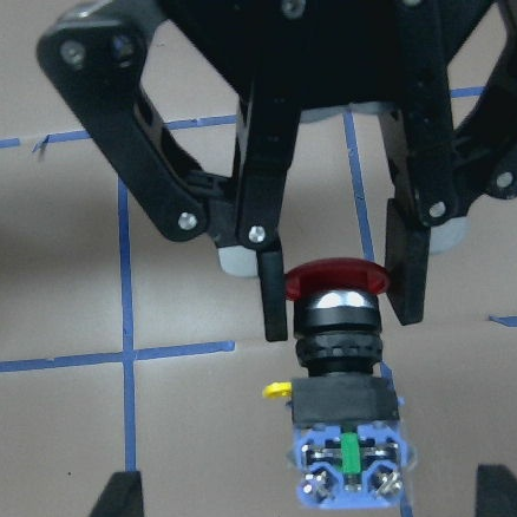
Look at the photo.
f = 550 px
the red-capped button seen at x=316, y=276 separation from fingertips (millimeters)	61
